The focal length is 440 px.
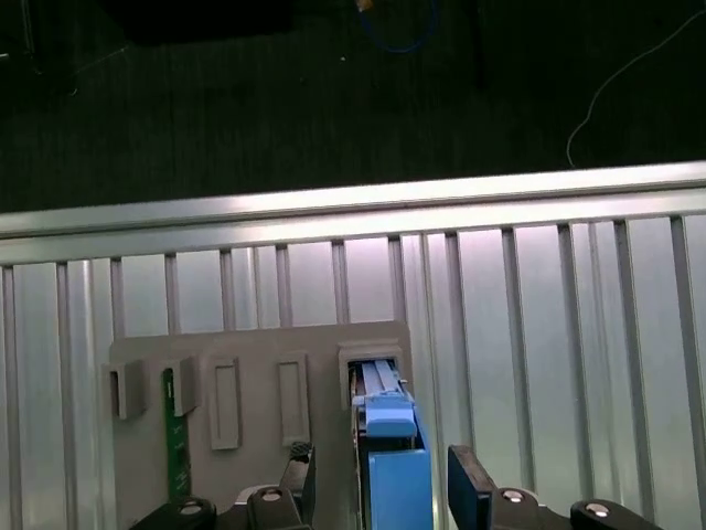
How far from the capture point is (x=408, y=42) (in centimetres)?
115.5

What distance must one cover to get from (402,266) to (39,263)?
25.9 centimetres

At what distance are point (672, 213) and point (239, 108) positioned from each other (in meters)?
1.071

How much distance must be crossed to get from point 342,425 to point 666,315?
0.238m

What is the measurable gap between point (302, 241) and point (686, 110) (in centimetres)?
130.7

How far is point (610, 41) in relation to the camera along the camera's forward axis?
115.3cm

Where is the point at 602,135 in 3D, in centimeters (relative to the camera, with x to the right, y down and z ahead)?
(65.9, -35.7, 114.2)

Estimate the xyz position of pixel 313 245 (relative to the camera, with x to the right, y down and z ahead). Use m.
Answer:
(-0.028, -0.017, 0.306)

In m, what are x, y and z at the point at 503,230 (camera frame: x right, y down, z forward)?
(0.106, -0.028, 0.309)

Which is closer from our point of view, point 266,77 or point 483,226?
point 483,226

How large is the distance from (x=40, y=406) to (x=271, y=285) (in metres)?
0.185

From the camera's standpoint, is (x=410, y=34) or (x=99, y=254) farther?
(x=410, y=34)

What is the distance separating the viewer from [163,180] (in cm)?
114.7

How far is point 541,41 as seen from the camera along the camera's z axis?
3.785 ft

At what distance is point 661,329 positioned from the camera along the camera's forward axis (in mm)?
302

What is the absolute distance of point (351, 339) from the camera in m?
0.294

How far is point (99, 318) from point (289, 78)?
100.7cm

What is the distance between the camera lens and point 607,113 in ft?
3.755

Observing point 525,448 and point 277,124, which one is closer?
point 525,448

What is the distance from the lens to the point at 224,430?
28.5 cm

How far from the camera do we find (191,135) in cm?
115.1
